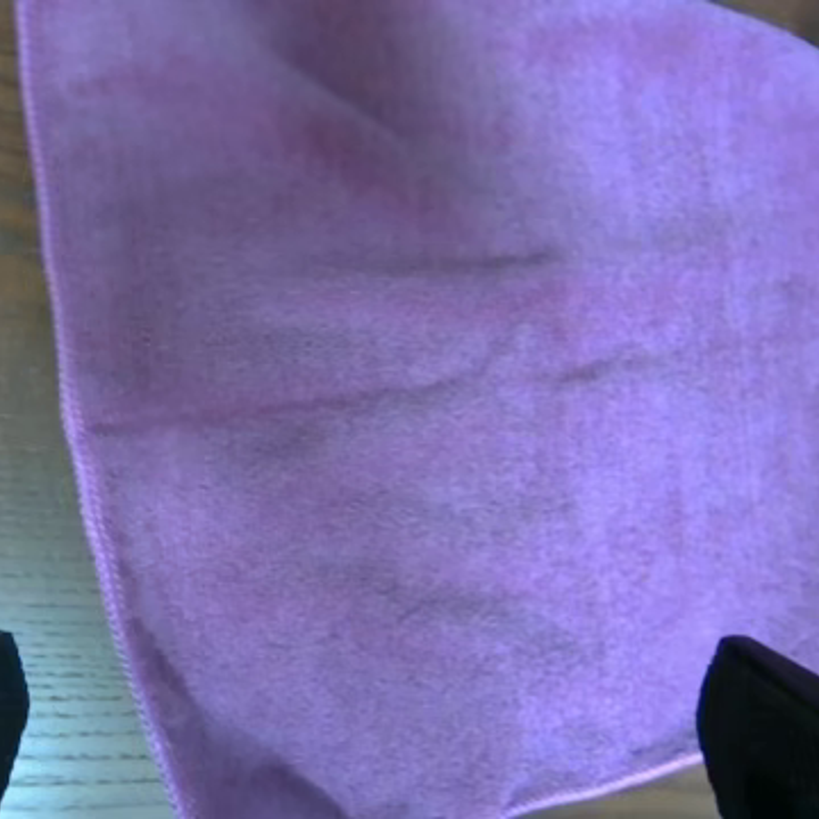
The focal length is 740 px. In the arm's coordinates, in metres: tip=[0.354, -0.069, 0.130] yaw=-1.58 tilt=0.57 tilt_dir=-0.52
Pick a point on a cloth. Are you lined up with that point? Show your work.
Cloth: at (487, 390)
Spot straight below the gripper: (218, 530)
Gap right in the image ≈ 0.092 m
Gap up in the image ≈ 0.046 m
Image right, in the arm's axes = (cos(yaw), sin(yaw)) = (cos(-1.58), sin(-1.58)) = (-0.009, -1.000)
Image up, in the arm's axes = (-sin(yaw), cos(yaw)) = (1.000, -0.009)
Move = gap right * image right + gap up * image up = 0.092 * (-0.009, -1.000) + 0.046 * (1.000, -0.009) = (0.045, -0.092) m
New position = tip + move = (0.354, -0.069) + (0.045, -0.092) = (0.399, -0.161) m
Distance to move = sqrt(0.045^2 + (-0.092)^2) = 0.102 m
Lined up (within 0.02 m)? 0.102 >= 0.02, so no
